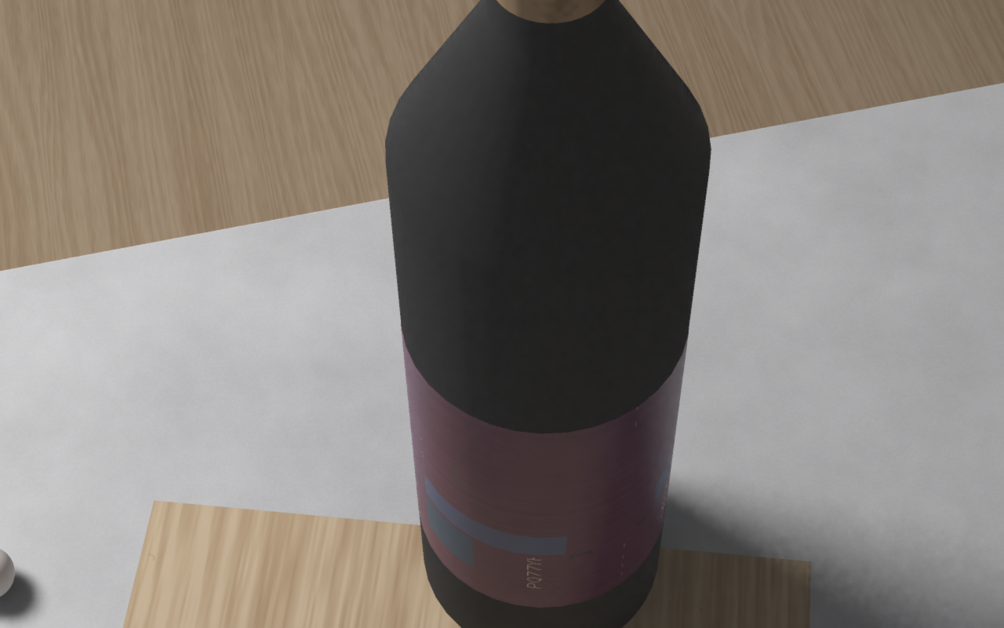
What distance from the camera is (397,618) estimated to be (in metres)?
0.674

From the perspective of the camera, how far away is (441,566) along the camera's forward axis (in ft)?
2.122

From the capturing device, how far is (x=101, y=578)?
685 millimetres

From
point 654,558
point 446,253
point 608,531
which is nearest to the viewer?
point 446,253

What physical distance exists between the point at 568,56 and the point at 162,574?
319 mm

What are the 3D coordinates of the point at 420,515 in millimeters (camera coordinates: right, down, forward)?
(-28, 70, 647)

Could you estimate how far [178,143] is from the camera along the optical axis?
1808mm

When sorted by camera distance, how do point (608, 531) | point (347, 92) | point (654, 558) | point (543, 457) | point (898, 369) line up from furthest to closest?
point (347, 92) > point (898, 369) > point (654, 558) > point (608, 531) > point (543, 457)

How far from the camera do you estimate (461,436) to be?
55.4cm

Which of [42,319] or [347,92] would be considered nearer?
[42,319]

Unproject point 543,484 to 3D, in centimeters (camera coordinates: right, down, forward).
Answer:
(1.3, 5.2, 56.2)

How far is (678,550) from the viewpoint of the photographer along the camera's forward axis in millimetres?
689

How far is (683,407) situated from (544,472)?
0.587 ft

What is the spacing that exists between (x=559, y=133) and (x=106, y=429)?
0.327 m

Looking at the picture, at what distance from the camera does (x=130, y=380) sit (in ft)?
2.409

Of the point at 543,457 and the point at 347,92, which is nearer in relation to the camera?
the point at 543,457

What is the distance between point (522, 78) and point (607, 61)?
0.070ft

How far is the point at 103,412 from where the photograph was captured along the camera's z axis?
726mm

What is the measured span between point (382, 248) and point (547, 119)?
0.323m

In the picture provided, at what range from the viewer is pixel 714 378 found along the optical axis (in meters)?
0.732

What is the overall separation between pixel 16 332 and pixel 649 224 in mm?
360

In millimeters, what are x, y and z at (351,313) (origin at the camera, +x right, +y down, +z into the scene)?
(-61, 0, 752)
